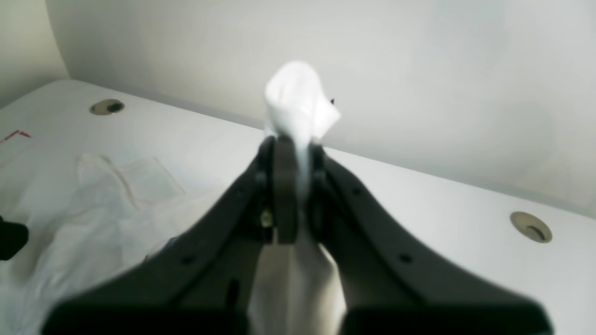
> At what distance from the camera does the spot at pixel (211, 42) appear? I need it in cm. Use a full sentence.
In camera coordinates, the spot at pixel (211, 42) has a depth of 56.8 cm.
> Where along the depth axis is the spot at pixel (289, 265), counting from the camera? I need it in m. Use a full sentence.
The estimated depth of the spot at pixel (289, 265) from the camera is 0.107 m.
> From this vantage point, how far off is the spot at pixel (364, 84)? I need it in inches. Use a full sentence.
The spot at pixel (364, 84) lies at roughly 20.6 in from the camera.
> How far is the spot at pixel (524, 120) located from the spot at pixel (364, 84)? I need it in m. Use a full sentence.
A string stretched from the spot at pixel (524, 120) to the spot at pixel (364, 84) would measure 0.305 m.
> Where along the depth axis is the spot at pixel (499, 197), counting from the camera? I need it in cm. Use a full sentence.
The spot at pixel (499, 197) appears at a camera distance of 50.6 cm.
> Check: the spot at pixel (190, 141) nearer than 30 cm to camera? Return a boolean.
false
